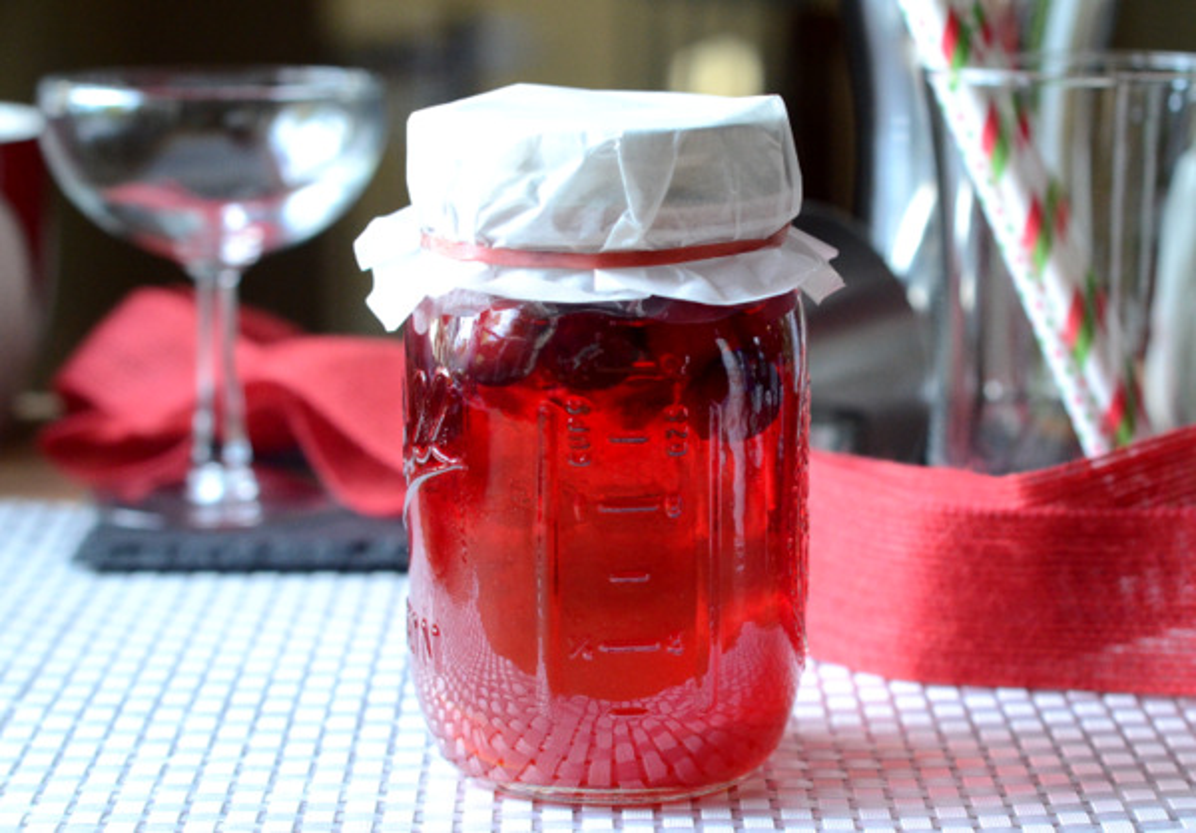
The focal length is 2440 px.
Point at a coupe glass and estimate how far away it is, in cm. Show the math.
Pixel: (214, 218)
Edges: (210, 70), (222, 525)
Size in pixels = sqrt((222 - 210)^2 + (525 - 70)^2) = 455 px
True size ≈ 12.6 cm
Depth = focal length * true size / size in pixels = 2440 * 12.6 / 455 = 67.6 cm
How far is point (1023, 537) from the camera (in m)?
0.544
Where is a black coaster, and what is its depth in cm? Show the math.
Pixel: (252, 545)
Edges: (76, 553), (403, 541)
Size in pixels = sqrt((403 - 76)^2 + (553 - 541)^2) = 327 px
True size ≈ 8.6 cm
Depth = focal length * true size / size in pixels = 2440 * 8.6 / 327 = 64.2 cm
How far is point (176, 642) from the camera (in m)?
0.584
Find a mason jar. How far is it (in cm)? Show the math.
Pixel: (604, 441)
Edges: (593, 94), (610, 800)
Size in pixels = sqrt((610 - 593)^2 + (800 - 94)^2) = 706 px
True size ≈ 14.1 cm
Depth = focal length * true size / size in pixels = 2440 * 14.1 / 706 = 48.7 cm
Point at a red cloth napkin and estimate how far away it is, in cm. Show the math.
Pixel: (280, 401)
Edges: (56, 389), (399, 413)
Size in pixels = sqrt((399 - 56)^2 + (413 - 389)^2) = 344 px
True size ≈ 10.2 cm
Depth = focal length * true size / size in pixels = 2440 * 10.2 / 344 = 72.3 cm
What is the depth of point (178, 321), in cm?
76.4
